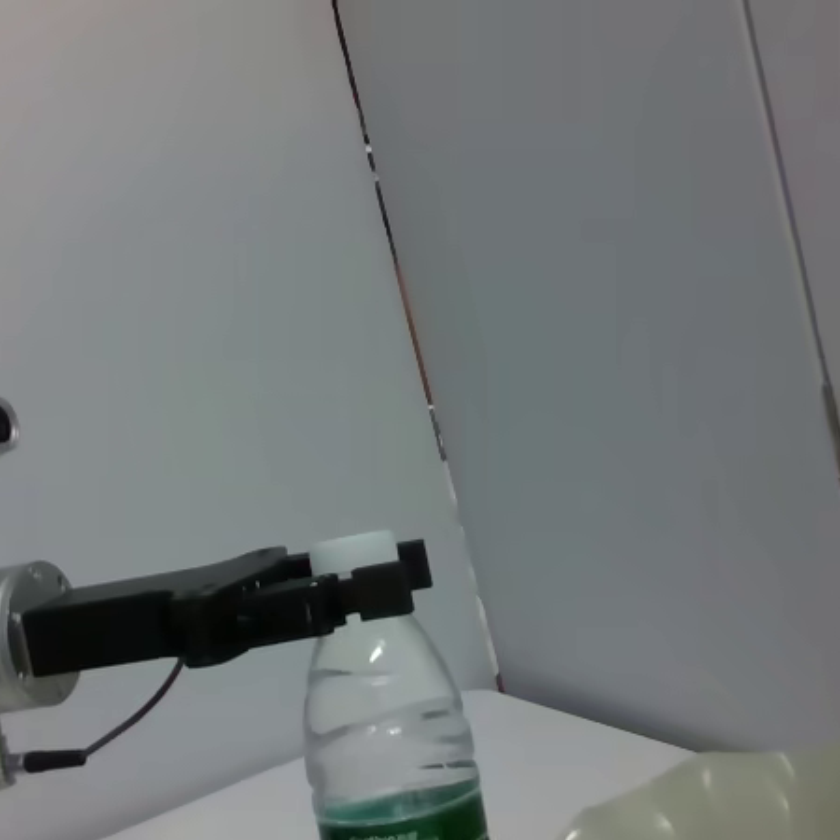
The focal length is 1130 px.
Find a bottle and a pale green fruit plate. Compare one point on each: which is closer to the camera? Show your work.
Bottle: at (389, 747), depth ≈ 38.5 cm
Pale green fruit plate: at (734, 822), depth ≈ 52.0 cm
Comparison: 38.5 < 52.0
Closer: bottle
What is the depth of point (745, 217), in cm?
56.4
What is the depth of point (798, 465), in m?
0.576
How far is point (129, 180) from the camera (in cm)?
82.0
